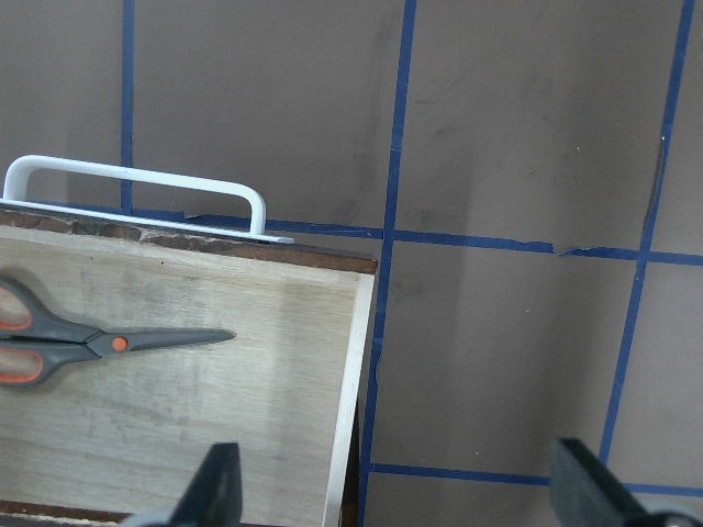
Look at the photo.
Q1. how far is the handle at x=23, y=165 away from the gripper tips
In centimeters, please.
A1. 29.7

